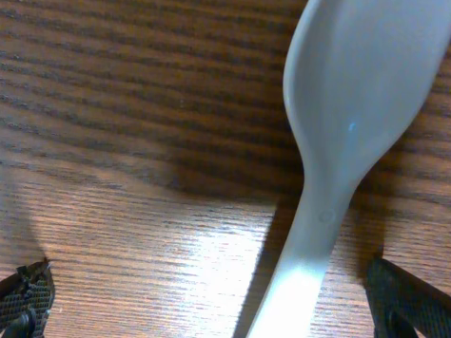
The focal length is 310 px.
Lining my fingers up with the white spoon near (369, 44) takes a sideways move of 36 mm right.
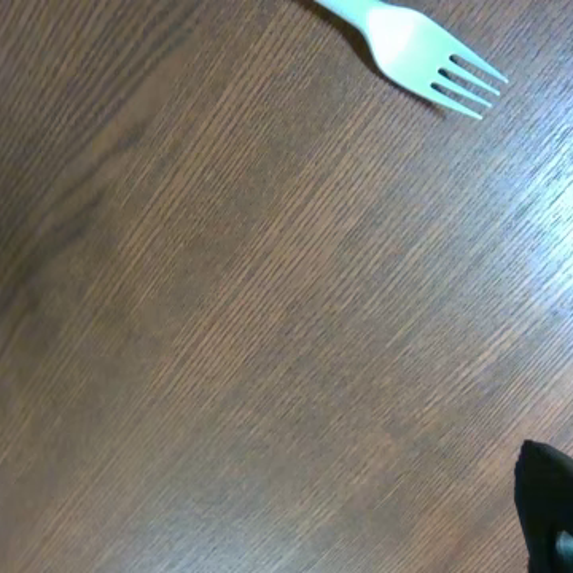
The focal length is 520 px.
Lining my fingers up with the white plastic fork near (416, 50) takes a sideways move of 69 mm right.
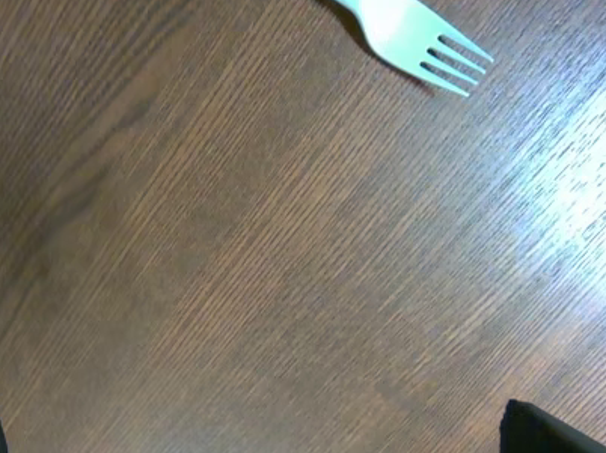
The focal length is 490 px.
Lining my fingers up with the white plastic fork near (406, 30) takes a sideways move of 69 mm right.
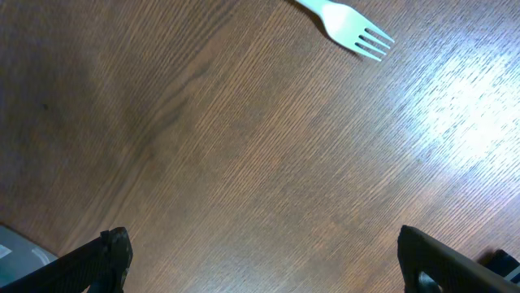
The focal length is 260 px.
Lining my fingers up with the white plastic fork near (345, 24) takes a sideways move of 67 mm right.
